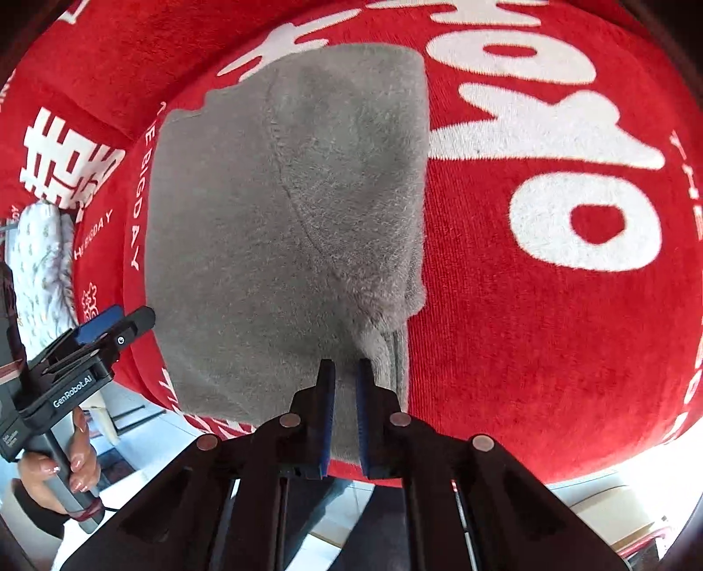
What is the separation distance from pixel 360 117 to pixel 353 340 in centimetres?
12.0

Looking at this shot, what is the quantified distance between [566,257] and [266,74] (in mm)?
235

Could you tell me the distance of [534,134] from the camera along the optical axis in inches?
3.95

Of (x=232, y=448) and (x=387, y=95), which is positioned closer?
(x=232, y=448)

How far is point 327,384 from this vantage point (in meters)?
0.105

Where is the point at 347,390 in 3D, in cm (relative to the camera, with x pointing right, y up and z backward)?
(0.0, -5.1, -14.1)

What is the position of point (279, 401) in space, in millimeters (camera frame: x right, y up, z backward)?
(-42, -65, -156)

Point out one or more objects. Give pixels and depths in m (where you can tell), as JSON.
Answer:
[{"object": "grey garment", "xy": [286, 229]}, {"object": "red cover", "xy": [549, 330], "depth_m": 0.116}]

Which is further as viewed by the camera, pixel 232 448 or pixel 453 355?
pixel 453 355

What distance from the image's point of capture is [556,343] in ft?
0.377

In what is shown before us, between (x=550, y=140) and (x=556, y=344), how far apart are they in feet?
0.375

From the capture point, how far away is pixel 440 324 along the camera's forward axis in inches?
5.45

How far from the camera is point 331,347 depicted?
0.467 ft

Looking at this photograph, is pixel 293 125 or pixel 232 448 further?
pixel 293 125

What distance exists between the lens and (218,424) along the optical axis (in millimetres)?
229

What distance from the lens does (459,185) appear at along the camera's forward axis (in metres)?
0.123

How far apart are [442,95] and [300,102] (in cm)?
8.6

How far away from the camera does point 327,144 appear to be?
0.428 ft
